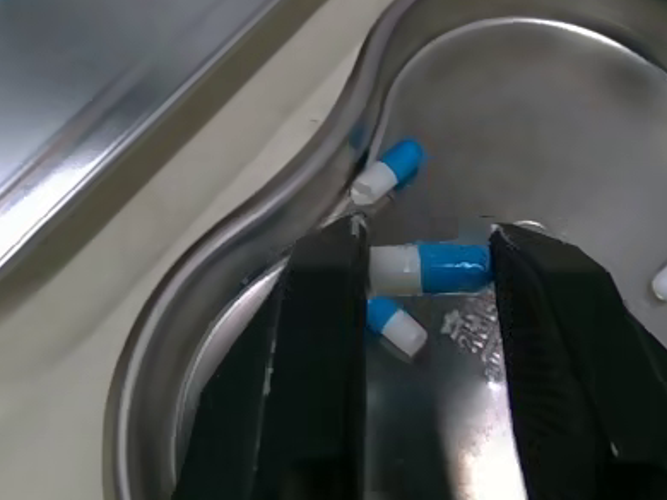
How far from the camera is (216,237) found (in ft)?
0.437

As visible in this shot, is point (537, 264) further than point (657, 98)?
No

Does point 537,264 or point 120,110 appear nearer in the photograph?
point 537,264

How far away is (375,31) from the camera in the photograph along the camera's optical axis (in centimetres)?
15.0

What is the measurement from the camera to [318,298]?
78mm

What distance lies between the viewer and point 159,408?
128 mm

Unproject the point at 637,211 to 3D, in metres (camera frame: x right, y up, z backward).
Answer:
(0.076, 0.010, -0.161)

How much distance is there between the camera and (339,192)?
15.1 cm

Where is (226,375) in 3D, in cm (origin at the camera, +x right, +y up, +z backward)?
(-1.1, -1.3, -7.0)

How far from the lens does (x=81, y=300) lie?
0.150m

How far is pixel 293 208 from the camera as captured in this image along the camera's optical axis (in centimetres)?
14.1

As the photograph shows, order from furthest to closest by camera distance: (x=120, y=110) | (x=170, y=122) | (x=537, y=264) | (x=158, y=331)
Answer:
(x=170, y=122), (x=120, y=110), (x=158, y=331), (x=537, y=264)

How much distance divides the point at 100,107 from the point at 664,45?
0.150 m

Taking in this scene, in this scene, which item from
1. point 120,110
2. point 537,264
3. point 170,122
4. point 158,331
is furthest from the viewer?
point 170,122

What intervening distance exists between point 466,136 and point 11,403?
4.62 inches

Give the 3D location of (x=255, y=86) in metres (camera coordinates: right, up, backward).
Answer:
(-0.020, 0.043, -0.173)

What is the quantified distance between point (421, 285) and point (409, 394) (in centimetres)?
4.6

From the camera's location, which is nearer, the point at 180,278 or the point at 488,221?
the point at 180,278

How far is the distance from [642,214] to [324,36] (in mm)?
96

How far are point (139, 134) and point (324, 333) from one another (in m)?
0.087

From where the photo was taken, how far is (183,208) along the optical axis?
159mm

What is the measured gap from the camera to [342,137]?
0.143 metres

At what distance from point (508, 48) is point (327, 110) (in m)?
0.052
